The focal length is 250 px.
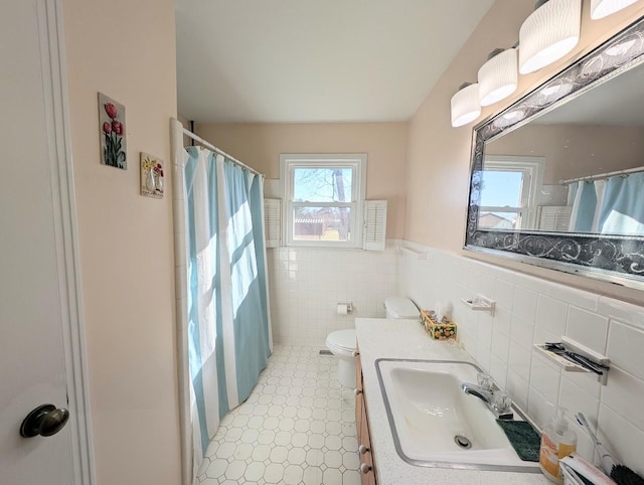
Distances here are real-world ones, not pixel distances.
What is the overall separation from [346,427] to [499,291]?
4.37 feet

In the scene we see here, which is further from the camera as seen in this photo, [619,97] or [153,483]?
[153,483]

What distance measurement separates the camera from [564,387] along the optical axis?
67cm

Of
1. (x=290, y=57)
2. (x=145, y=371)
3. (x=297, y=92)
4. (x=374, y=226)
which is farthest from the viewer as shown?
(x=374, y=226)

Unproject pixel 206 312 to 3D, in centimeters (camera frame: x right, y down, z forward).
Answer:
(-67, 40, 144)

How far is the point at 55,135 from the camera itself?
555 mm

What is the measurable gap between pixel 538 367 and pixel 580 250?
0.38 metres

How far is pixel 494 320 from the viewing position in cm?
97

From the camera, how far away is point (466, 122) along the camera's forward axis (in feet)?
3.81

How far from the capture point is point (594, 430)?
59cm

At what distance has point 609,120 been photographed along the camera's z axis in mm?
592

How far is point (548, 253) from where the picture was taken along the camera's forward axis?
75cm

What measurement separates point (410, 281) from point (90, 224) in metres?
2.00

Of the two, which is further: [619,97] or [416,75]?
[416,75]

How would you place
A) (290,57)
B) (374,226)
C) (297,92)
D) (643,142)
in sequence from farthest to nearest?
(374,226) > (297,92) > (290,57) > (643,142)

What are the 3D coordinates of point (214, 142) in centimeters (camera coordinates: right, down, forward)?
(-107, -100, 248)

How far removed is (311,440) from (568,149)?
6.08 ft

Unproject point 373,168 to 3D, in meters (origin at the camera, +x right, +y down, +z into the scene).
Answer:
(0.50, -0.72, 2.41)

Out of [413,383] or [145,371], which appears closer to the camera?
[145,371]

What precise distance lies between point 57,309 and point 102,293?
12 cm

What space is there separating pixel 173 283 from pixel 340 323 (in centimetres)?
181

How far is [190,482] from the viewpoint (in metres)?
1.16

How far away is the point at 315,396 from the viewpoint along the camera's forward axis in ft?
6.17
